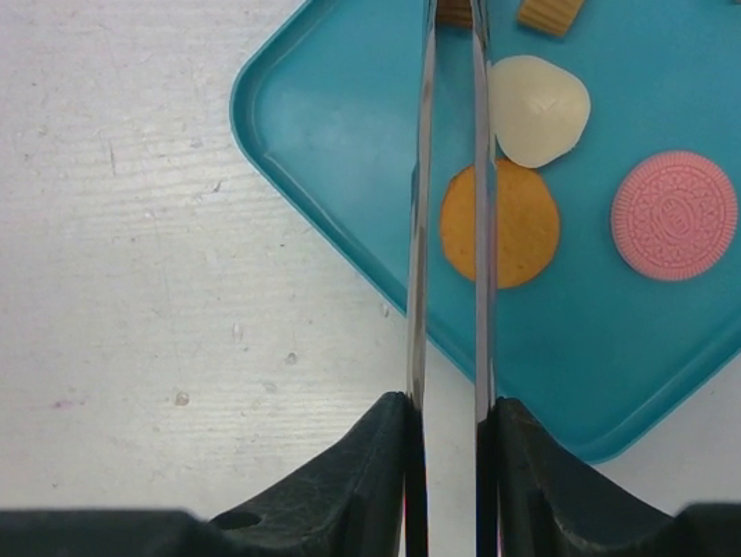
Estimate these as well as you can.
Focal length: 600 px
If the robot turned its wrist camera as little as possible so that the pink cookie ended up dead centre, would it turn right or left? right
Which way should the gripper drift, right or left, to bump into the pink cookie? right
